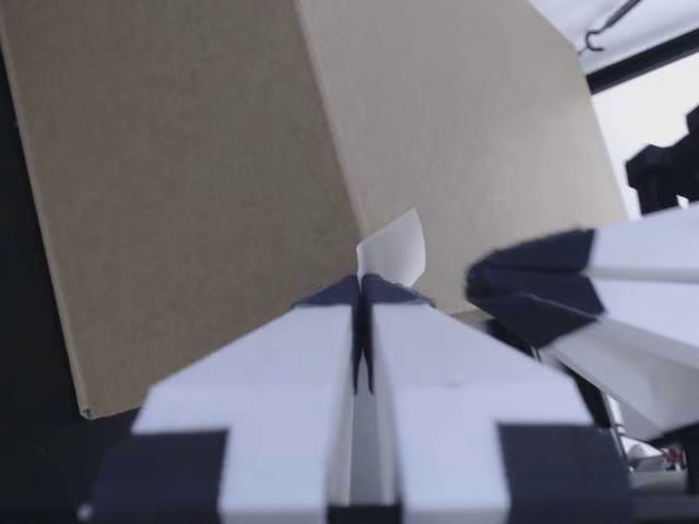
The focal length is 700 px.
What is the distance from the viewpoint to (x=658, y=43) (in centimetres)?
64.1

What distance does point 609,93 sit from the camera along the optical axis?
27.25 inches

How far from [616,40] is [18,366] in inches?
23.32

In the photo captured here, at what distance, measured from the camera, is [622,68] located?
0.655 metres

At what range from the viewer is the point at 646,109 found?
68.6 centimetres

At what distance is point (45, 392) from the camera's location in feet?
0.709

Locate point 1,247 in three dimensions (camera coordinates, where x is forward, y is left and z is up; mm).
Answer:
(221, 117, 3)

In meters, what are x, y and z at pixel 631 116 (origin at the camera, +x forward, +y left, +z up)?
(0.693, -0.259, 0.142)

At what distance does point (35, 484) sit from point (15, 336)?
45 mm

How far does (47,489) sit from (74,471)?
0.010m

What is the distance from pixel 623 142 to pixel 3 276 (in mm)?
624

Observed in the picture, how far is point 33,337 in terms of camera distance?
22.1 centimetres

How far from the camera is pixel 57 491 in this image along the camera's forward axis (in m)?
0.208

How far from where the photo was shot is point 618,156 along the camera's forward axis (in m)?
0.711

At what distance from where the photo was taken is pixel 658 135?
69.1cm

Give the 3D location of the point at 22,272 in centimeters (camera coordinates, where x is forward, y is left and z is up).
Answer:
(22.4, 11.2, -0.5)
